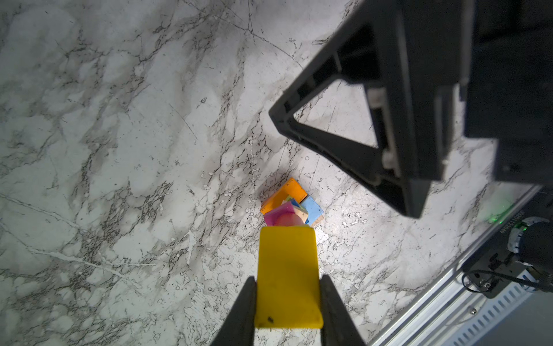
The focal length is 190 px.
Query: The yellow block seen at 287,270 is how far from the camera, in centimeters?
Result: 9.1
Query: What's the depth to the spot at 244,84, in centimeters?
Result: 25.2
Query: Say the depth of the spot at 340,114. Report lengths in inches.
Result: 10.4
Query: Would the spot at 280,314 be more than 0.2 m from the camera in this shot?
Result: no
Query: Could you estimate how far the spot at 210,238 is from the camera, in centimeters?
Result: 27.7
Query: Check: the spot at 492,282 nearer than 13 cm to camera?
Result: no
